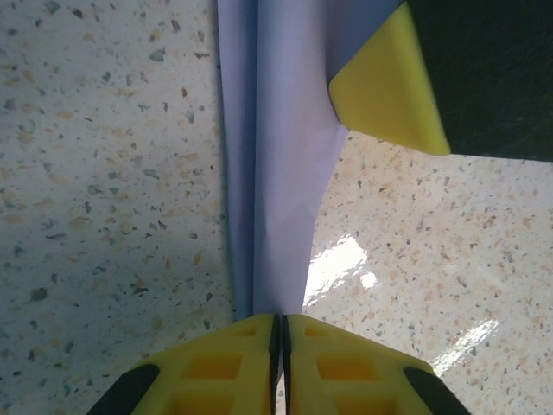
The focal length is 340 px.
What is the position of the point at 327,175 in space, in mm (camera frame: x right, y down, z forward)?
(17, -10, 110)

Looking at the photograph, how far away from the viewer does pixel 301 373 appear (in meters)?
0.06

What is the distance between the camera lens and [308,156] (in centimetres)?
10.7

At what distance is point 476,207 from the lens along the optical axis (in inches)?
5.18

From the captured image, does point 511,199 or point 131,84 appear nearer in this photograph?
point 131,84

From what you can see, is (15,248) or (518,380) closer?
(15,248)

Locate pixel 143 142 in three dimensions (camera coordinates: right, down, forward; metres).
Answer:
(-0.037, -0.018, 0.093)

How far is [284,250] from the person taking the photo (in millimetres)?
105

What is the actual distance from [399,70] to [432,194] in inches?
2.46

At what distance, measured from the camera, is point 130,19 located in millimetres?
90

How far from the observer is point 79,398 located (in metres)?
0.09

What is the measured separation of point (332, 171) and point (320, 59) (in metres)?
0.04

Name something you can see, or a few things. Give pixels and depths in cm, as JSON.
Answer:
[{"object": "sheet", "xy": [281, 172], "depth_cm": 10.3}]

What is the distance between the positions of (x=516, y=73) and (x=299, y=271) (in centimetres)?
7.5

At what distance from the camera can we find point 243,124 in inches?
3.93

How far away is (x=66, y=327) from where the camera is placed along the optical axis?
8.9cm

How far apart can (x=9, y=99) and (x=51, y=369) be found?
7.0cm

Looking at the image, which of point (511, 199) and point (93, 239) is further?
point (511, 199)
